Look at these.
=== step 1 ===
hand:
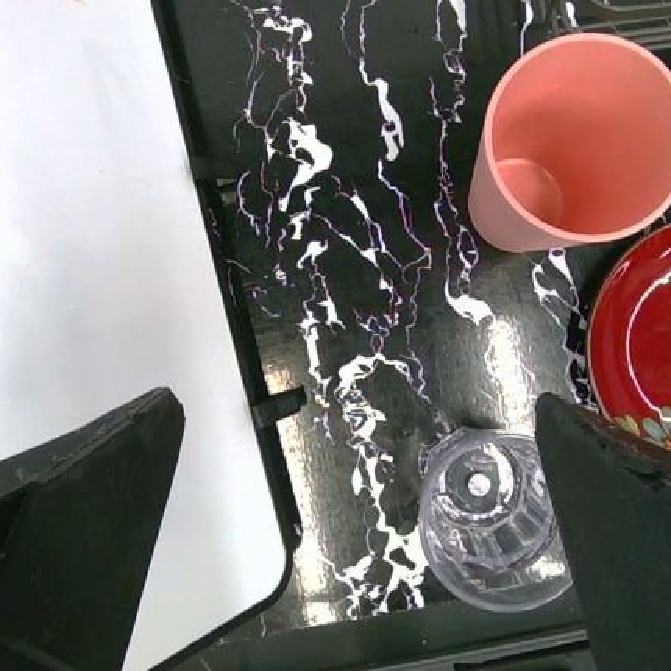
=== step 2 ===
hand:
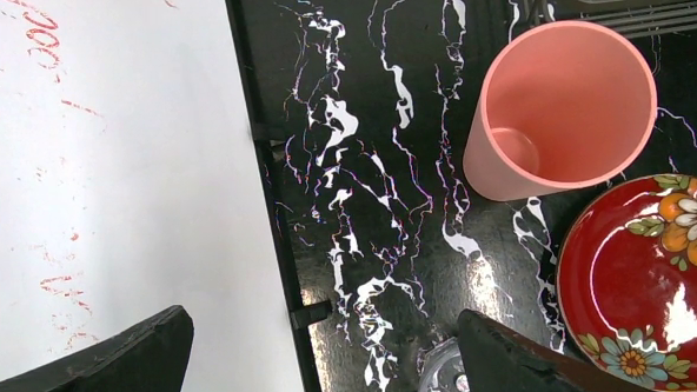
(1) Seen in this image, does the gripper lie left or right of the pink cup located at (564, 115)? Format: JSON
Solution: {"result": "left"}
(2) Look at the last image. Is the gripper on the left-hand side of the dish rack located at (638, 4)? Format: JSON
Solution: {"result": true}
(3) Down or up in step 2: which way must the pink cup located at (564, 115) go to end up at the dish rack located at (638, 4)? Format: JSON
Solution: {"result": "up"}
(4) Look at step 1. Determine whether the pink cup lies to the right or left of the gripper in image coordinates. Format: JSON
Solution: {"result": "right"}
